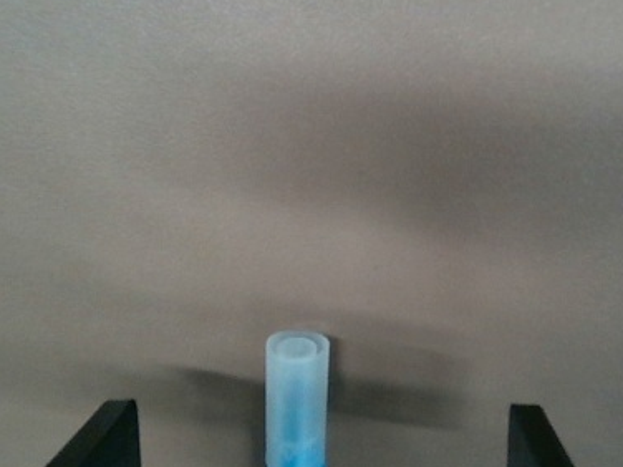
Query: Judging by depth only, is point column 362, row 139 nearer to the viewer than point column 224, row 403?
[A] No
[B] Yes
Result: B
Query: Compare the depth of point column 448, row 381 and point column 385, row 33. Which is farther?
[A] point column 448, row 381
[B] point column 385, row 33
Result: A
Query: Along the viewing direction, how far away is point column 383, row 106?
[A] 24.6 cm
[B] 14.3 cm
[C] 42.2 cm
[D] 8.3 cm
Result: B
